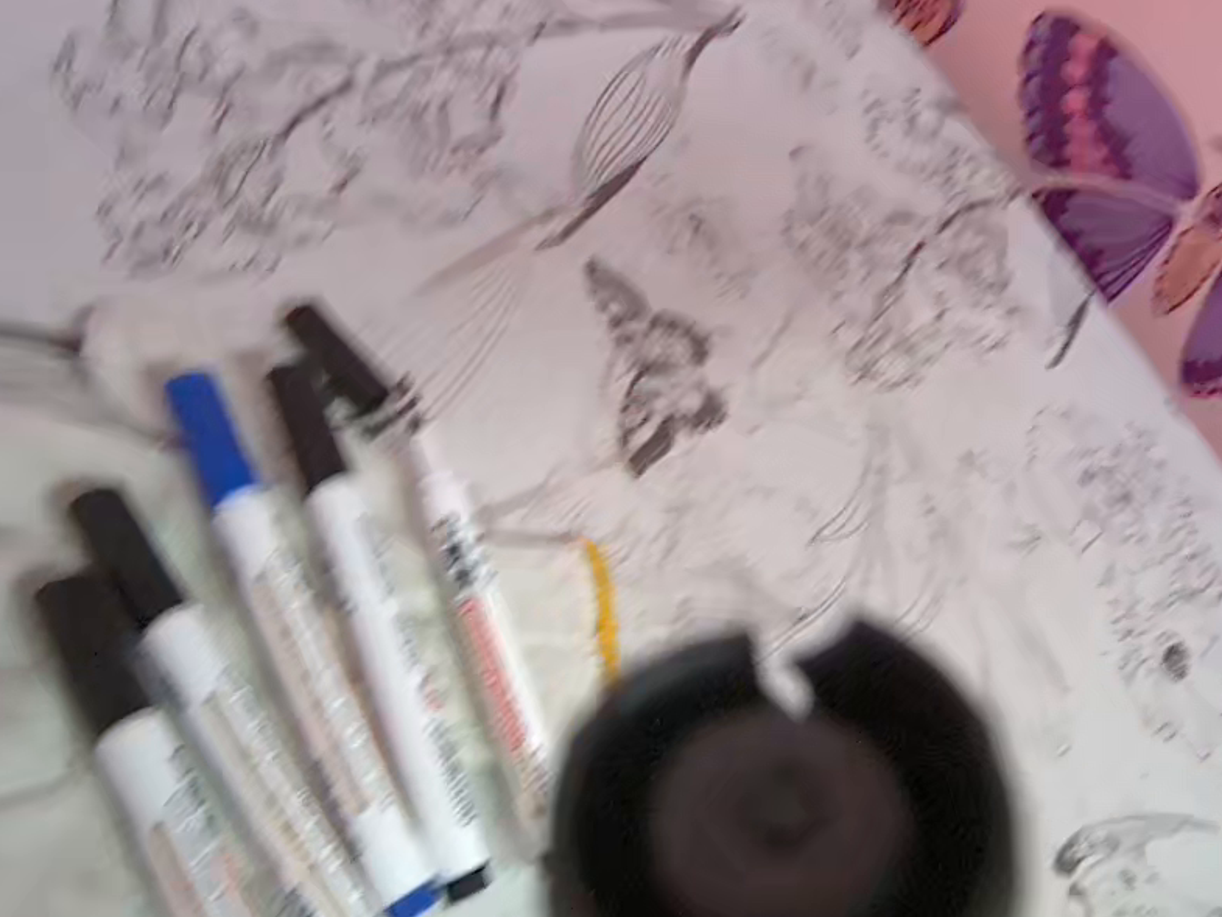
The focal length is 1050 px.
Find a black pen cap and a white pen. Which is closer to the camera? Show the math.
Black pen cap: pixel (302, 408), depth ≈ 27.9 cm
White pen: pixel (136, 746), depth ≈ 22.6 cm
Compare the depths: 22.6 < 27.9
Answer: white pen
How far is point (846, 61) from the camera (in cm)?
61.7
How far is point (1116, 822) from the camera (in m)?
0.414
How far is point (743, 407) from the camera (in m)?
0.415
